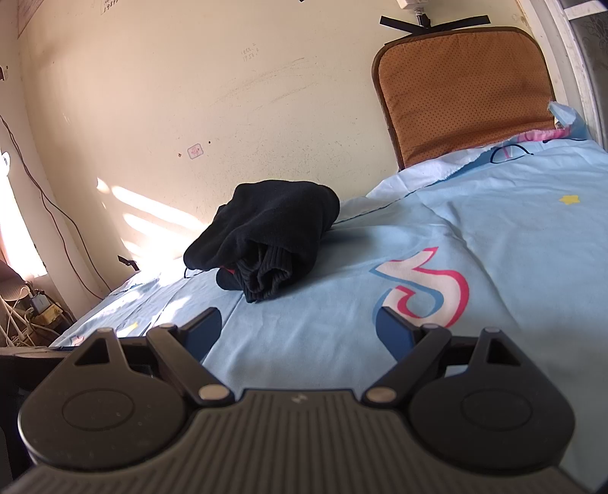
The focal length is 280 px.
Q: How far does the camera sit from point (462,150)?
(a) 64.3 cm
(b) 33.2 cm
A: (b)
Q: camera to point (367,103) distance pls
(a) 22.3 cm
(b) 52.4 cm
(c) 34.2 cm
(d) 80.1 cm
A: (c)
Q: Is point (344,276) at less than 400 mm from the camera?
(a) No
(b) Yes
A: (b)
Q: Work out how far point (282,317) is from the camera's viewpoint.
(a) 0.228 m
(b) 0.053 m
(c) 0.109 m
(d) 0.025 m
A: (a)
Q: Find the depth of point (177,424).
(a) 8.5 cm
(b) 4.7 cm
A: (b)
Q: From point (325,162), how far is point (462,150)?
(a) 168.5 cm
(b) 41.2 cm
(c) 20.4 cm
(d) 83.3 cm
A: (c)
